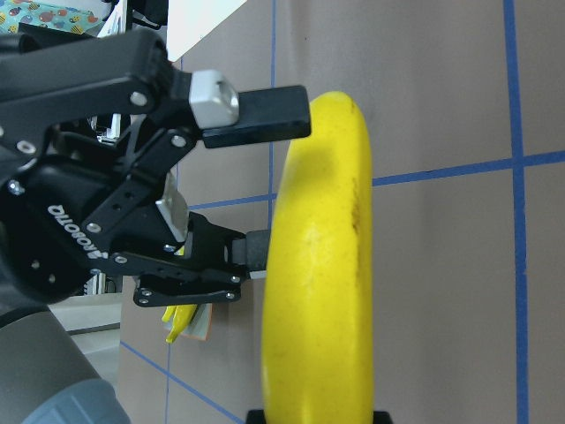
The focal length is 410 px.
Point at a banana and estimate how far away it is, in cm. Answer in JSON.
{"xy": [316, 368], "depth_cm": 13.7}
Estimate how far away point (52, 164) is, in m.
0.163
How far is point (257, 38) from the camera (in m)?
0.772
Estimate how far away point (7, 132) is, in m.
0.151
